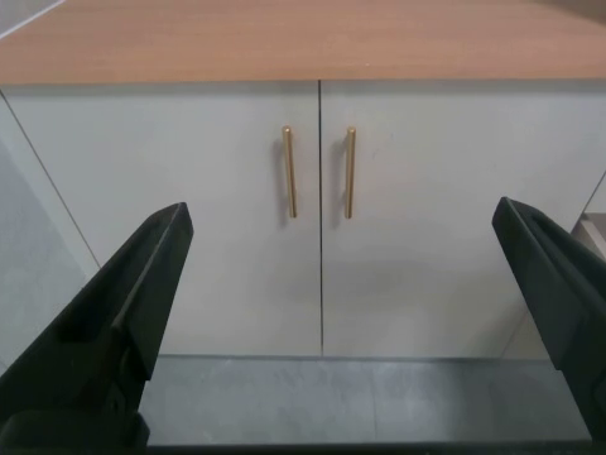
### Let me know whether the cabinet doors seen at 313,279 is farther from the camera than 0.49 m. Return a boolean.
True

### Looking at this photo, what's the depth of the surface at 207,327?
Approximately 91.5 cm.

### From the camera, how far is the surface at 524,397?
The depth is 100.7 cm.

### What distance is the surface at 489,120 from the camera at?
52.1 cm, roughly.

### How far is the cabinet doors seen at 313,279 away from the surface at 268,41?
Somewhere around 41.8 cm.

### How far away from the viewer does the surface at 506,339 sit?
About 90.1 cm.

